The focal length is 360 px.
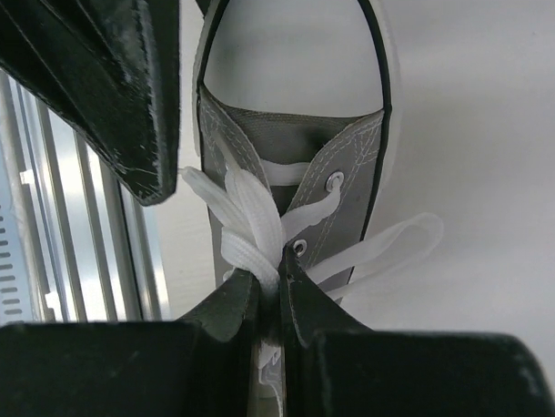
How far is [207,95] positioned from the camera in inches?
5.11

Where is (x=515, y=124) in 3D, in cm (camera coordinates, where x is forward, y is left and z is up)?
(26.1, -17.8, 6.3)

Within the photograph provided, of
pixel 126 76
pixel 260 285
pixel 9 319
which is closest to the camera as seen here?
pixel 126 76

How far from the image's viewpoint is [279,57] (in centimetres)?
12.3

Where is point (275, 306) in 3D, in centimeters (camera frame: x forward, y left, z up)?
(8.6, 0.1, -2.4)

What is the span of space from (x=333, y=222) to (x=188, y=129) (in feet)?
0.617

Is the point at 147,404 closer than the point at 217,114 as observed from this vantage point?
Yes

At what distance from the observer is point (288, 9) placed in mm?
118

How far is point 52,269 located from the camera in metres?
0.322

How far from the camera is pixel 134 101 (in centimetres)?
8.6

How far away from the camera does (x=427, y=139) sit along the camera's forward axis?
0.271 m

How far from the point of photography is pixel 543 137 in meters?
0.260

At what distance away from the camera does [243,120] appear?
127 millimetres

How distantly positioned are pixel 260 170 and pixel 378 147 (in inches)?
2.01

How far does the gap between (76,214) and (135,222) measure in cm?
5.5

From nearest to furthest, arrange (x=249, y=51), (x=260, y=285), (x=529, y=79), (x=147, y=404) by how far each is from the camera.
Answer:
(x=147, y=404)
(x=260, y=285)
(x=249, y=51)
(x=529, y=79)

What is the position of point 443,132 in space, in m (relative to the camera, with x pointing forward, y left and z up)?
(0.269, -0.127, 0.058)

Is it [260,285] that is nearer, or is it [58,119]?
[260,285]

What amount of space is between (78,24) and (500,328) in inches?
12.85

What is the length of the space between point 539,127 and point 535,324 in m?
0.151

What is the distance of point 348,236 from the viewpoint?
0.162 meters

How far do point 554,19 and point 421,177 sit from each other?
0.144 meters
